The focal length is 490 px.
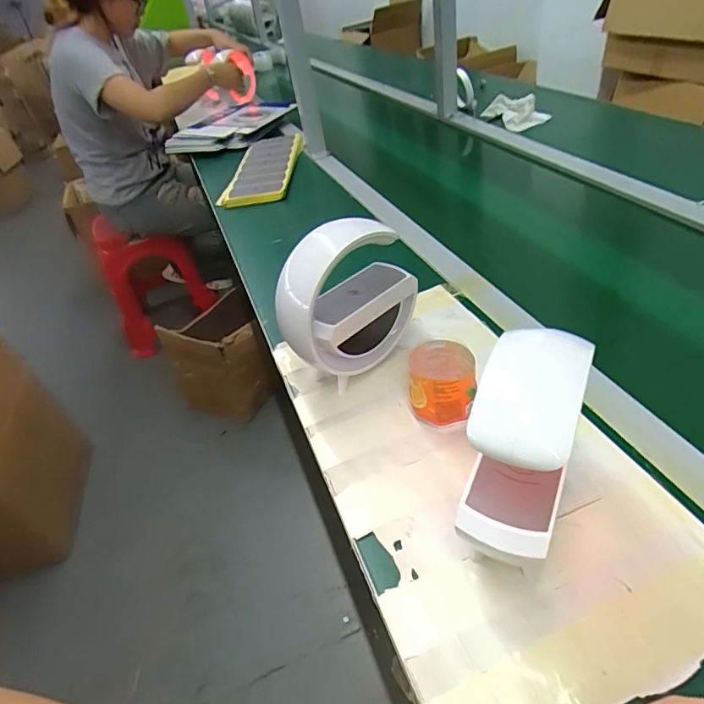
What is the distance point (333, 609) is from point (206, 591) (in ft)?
0.964

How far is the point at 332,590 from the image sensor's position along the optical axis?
1.076 metres

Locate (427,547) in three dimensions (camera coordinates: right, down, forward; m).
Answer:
(0.058, 0.150, 0.374)

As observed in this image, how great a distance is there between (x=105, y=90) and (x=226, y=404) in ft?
3.045

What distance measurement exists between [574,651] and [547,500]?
0.103 meters

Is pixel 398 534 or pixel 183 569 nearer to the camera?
pixel 398 534

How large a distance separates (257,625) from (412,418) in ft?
2.675

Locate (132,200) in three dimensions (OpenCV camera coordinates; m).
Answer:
(-0.708, -0.490, 1.567)

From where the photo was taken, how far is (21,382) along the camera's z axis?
1.215 meters

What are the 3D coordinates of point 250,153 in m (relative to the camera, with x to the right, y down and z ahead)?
(-0.242, -0.471, 1.154)

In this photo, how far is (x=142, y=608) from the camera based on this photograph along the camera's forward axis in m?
1.071

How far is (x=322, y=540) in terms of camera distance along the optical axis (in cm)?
116.0

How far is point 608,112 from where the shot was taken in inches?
49.74

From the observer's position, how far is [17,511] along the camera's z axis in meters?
1.093

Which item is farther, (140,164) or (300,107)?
(140,164)

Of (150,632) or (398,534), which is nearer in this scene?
(398,534)

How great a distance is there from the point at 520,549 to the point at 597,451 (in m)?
0.164

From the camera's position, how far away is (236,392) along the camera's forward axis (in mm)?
1460

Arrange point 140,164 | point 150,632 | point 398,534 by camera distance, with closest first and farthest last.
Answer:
point 398,534, point 150,632, point 140,164

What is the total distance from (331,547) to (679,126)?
1.435m

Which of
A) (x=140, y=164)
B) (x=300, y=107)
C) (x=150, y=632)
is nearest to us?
(x=150, y=632)

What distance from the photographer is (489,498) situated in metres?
0.301

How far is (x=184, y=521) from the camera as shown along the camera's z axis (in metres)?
1.230
